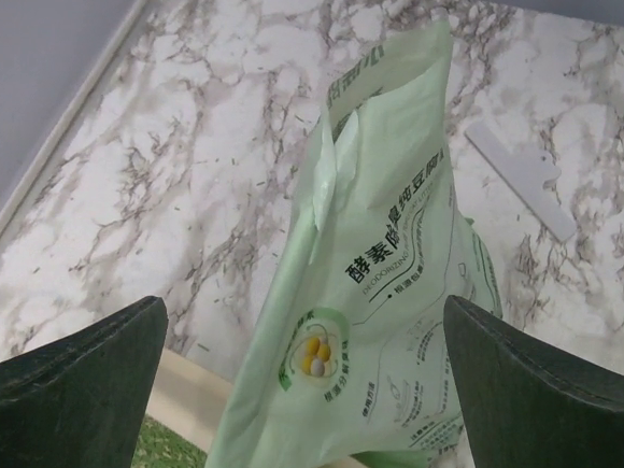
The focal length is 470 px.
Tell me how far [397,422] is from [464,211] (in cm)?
26.0

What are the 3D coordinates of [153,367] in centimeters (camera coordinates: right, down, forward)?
(-4.7, 3.9, 13.7)

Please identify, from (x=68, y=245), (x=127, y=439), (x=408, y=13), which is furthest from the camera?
(x=408, y=13)

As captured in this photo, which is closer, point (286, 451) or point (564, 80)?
point (286, 451)

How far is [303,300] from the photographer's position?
0.214 meters

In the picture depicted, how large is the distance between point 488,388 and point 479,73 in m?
0.489

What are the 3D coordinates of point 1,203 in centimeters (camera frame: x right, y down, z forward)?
(-33.1, -3.2, 50.5)

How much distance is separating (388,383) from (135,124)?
424mm

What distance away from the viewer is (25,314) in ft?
1.479

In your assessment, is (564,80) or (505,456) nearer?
(505,456)

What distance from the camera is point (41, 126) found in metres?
0.534

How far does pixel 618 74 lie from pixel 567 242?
8.64 inches

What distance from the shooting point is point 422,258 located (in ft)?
0.814

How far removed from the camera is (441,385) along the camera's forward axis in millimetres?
278

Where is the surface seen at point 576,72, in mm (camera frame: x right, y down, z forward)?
(293, -179, 509)

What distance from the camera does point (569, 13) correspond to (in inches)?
21.74

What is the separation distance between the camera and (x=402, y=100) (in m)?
0.225

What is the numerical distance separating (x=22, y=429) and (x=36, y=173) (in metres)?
0.517

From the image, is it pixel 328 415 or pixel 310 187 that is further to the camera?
pixel 328 415

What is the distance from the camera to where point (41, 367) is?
88 mm

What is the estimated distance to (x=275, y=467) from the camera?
0.210 metres

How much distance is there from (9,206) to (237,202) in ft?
0.811

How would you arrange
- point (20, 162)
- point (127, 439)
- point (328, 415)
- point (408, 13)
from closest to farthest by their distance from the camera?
point (127, 439)
point (328, 415)
point (20, 162)
point (408, 13)
